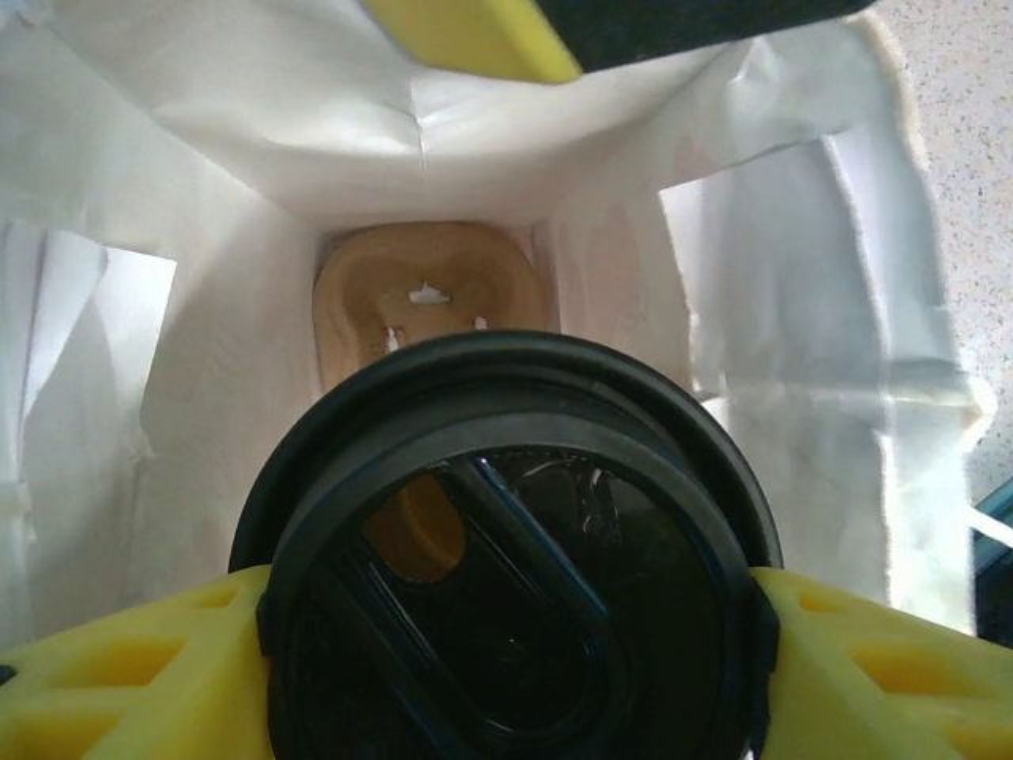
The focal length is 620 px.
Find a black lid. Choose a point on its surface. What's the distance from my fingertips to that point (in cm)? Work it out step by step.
Where the fingertips would meet: pixel (514, 605), depth ≈ 9.3 cm
Black lid: pixel (567, 618), depth ≈ 7.9 cm
Forward = object depth - fingertip depth = 7.9 - 9.3 = -1.4 cm
Right of the fingertips ≈ 0.7 cm
Down from the fingertips ≈ -0.3 cm
Straight-line distance = √(forward² + right² + down²) = √((-1.4)² + 0.7² + (-0.3)²) = 1.6 cm
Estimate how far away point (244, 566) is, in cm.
9.0
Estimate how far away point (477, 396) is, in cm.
8.2
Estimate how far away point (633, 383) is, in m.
0.090
